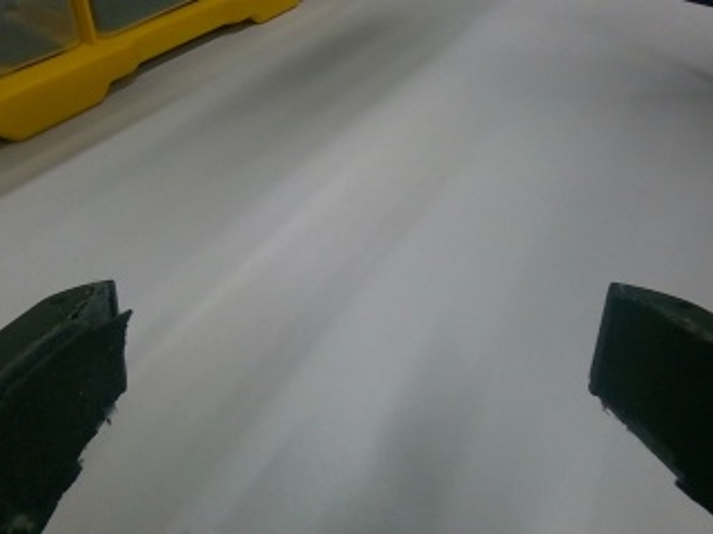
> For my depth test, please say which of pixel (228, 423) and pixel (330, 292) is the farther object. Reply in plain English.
Probably pixel (330, 292).
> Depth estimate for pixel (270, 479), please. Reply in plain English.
Its depth is about 141 millimetres.
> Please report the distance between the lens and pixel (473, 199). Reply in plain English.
Depth: 240 millimetres.
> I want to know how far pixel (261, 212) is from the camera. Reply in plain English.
Roughly 213 millimetres.
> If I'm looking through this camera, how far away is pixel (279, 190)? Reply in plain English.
Estimated at 225 millimetres.
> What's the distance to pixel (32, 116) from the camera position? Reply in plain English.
219 millimetres.
